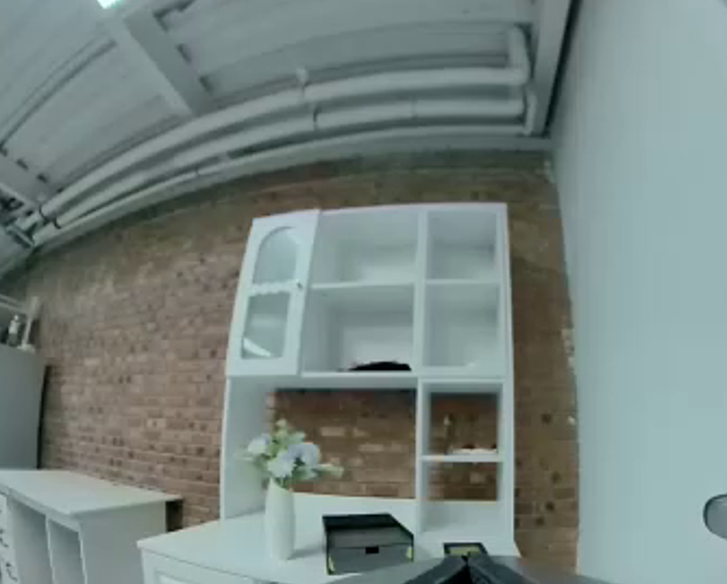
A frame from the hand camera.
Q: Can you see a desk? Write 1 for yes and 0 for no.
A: 1
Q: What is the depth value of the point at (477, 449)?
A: 106cm.
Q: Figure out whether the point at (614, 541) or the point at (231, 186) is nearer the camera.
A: The point at (614, 541).
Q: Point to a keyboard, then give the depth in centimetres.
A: Not visible.
